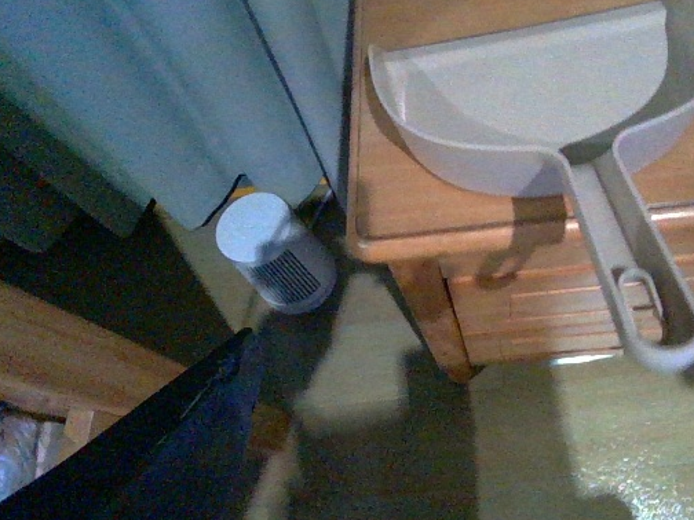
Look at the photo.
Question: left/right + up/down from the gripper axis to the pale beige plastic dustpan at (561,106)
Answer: 80 millimetres to the right; 40 millimetres down

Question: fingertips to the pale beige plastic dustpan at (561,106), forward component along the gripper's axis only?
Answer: 289 millimetres

